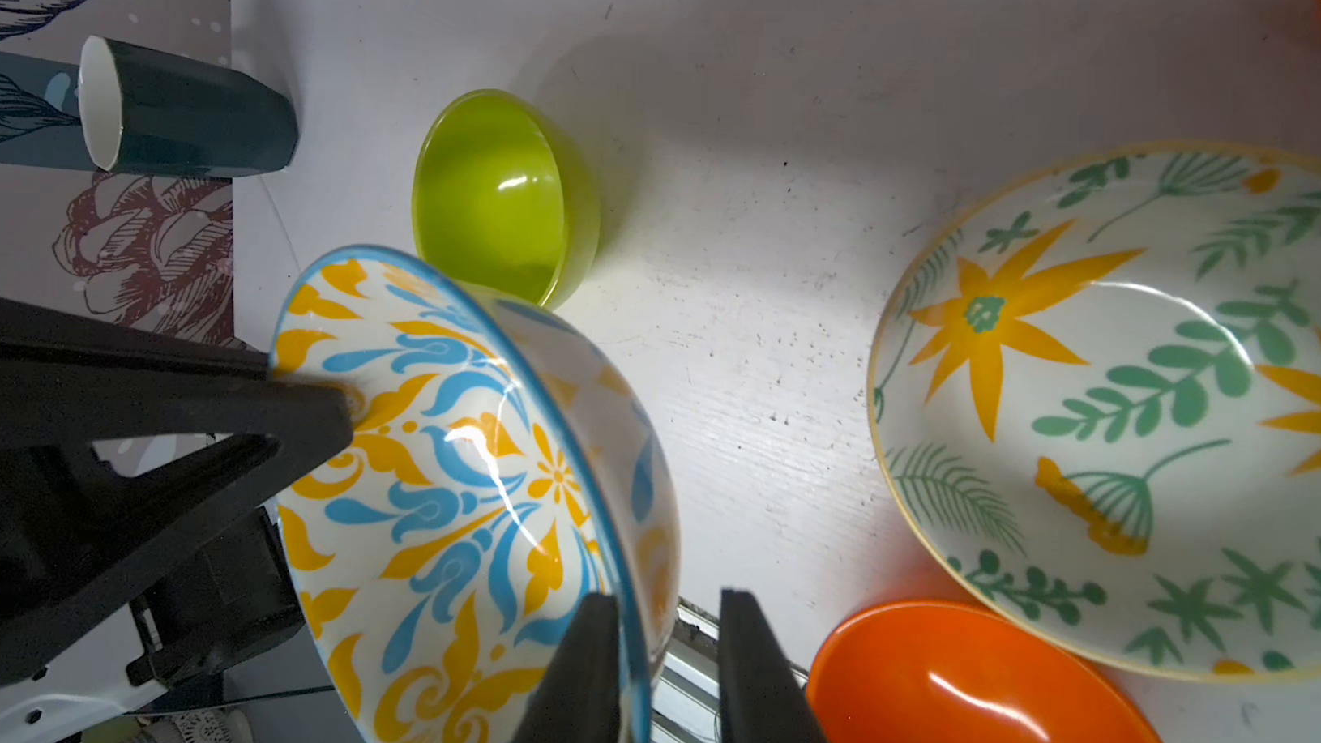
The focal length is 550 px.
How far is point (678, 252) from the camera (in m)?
0.281
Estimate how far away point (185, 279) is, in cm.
55.1
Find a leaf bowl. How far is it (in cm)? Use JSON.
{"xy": [492, 503], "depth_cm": 16.2}
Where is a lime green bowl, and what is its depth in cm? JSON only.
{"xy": [502, 179], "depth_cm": 31.0}
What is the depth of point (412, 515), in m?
0.156
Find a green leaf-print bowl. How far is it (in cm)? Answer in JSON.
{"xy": [1156, 361], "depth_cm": 16.3}
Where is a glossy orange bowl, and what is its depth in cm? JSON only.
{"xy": [956, 709], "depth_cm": 21.9}
